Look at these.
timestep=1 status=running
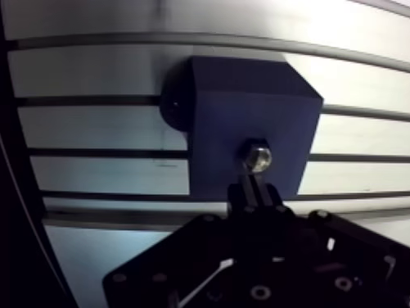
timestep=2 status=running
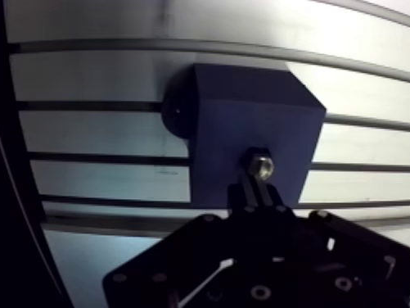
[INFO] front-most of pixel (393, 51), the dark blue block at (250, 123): dark blue block at (250, 123)
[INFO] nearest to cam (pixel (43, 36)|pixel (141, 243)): pixel (43, 36)
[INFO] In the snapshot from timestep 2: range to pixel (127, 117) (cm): 24
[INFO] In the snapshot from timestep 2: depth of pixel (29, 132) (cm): 24
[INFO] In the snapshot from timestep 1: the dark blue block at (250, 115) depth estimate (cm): 18
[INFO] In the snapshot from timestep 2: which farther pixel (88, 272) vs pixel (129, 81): pixel (88, 272)
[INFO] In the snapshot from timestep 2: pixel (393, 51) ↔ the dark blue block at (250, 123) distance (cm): 16
